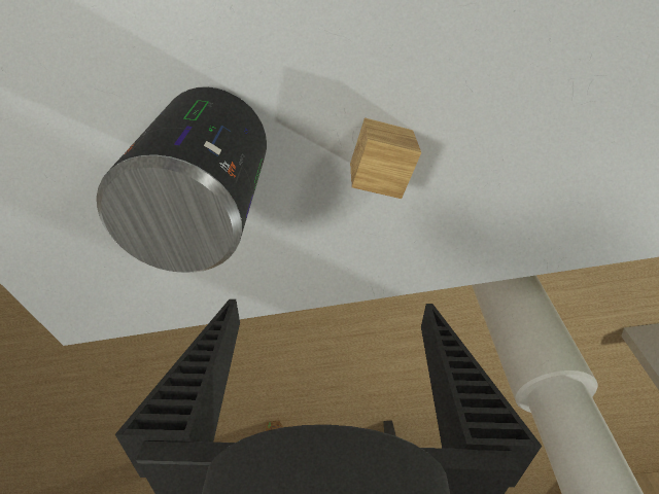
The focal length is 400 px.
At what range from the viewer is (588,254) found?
0.361 meters

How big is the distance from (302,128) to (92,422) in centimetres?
247.4

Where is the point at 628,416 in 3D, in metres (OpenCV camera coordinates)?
(1.532, 0.867, 2.073)

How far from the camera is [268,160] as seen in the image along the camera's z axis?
30.6cm

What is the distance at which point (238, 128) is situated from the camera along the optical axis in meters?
0.246

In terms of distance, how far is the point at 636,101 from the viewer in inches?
10.88

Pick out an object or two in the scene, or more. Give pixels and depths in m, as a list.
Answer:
- block (384,159): 0.265 m
- can (186,182): 0.194 m

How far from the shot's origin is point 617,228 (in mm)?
343

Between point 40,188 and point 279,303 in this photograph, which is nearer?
point 40,188

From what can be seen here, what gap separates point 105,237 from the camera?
0.354 metres

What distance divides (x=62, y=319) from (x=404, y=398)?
1823 millimetres

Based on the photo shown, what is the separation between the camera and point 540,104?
0.278 metres

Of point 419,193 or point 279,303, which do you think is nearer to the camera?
point 419,193

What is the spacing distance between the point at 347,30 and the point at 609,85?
178 millimetres

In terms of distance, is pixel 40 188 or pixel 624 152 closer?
pixel 624 152

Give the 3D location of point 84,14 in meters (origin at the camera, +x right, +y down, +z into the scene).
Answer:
(-0.149, -0.142, 0.247)

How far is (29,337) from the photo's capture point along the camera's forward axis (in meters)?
1.718

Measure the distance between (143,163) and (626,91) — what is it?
305mm
